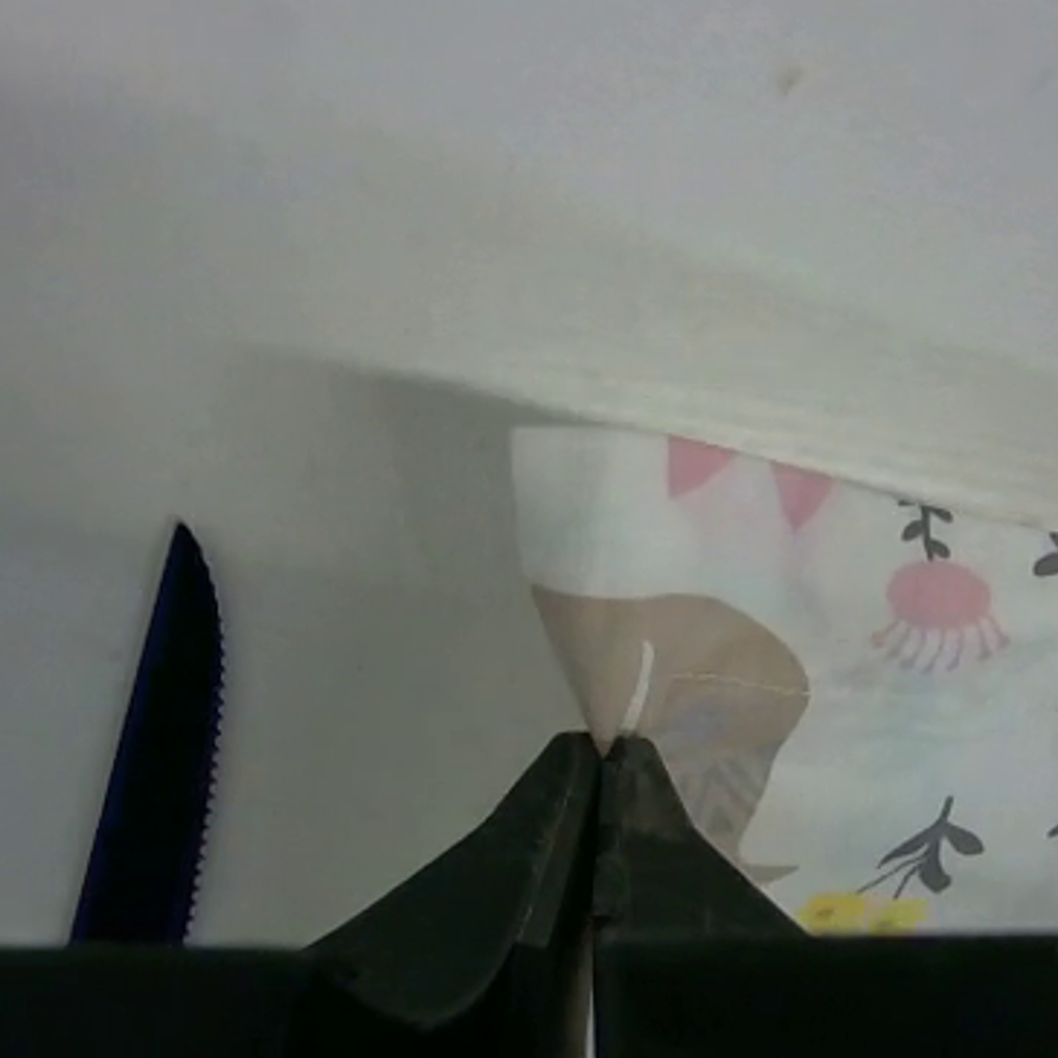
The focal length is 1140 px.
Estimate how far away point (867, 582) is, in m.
0.225
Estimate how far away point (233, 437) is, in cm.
20.0
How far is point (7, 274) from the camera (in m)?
0.188
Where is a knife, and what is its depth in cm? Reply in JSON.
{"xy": [155, 815], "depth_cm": 20.7}
